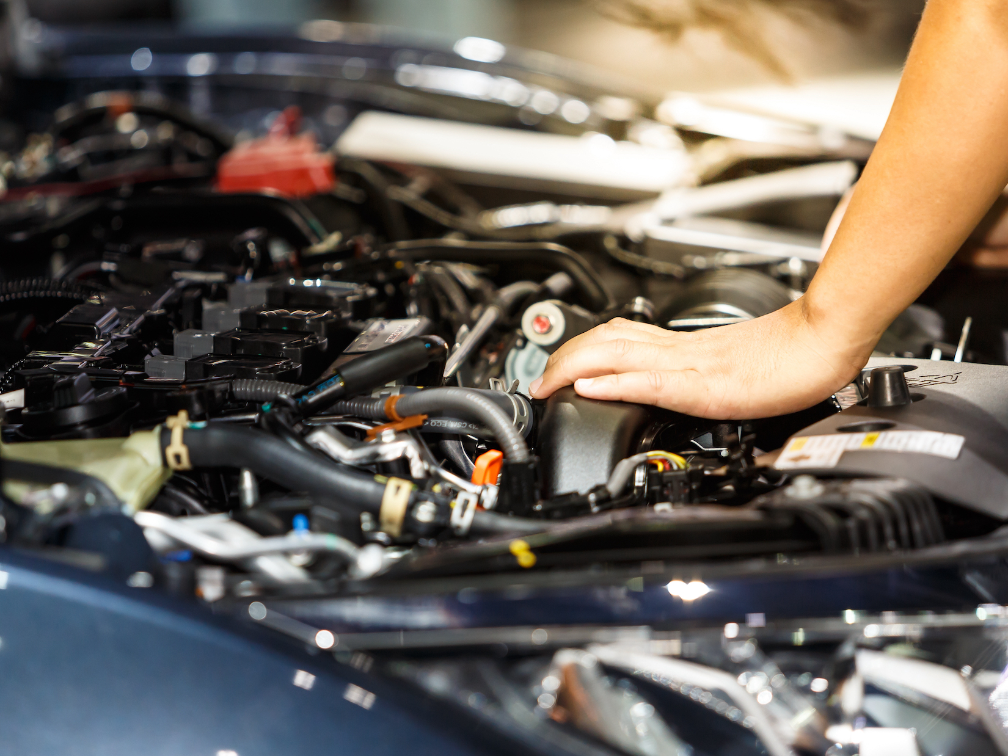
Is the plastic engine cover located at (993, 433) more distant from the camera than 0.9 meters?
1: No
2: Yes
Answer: 1
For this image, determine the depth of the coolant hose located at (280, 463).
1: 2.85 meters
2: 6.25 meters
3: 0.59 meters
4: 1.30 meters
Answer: 3
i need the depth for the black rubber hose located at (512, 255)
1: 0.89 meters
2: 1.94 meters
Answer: 1
